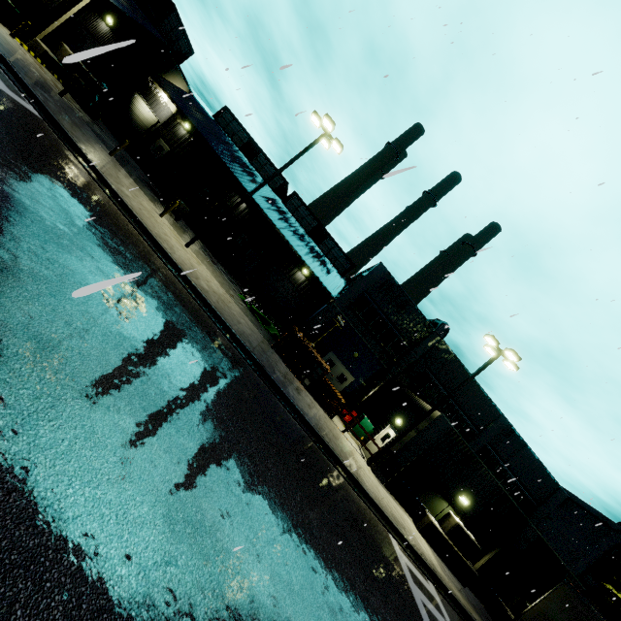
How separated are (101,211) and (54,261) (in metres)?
5.11

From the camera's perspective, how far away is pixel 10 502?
2549 mm

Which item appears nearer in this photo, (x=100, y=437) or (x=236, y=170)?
(x=100, y=437)

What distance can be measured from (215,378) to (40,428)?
16.2 ft

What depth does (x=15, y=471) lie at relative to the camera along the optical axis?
2734 mm

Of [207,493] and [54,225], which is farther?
[54,225]

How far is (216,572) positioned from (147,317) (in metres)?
5.23

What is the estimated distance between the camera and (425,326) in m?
25.3

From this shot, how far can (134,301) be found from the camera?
7.20 m

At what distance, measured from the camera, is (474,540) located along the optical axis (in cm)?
1625

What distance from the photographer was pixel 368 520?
429 inches

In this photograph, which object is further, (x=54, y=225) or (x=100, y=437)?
(x=54, y=225)

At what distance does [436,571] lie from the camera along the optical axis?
12969 millimetres

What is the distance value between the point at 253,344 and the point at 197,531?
991 cm

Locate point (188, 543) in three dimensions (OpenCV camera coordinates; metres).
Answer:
(-1.48, 2.83, 3.76)

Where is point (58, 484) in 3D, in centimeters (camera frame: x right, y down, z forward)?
(-240, 166, 296)

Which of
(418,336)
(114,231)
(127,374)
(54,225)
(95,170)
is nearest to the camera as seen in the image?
(127,374)

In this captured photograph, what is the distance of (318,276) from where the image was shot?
26469 millimetres

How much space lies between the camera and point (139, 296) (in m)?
7.62

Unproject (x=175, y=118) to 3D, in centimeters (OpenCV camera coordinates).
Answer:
(-1361, -1927, 3122)

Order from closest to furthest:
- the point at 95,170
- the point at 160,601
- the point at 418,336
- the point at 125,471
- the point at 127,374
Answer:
the point at 160,601 < the point at 125,471 < the point at 127,374 < the point at 95,170 < the point at 418,336

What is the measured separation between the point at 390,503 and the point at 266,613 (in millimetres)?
13226

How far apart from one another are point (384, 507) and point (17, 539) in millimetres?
13855
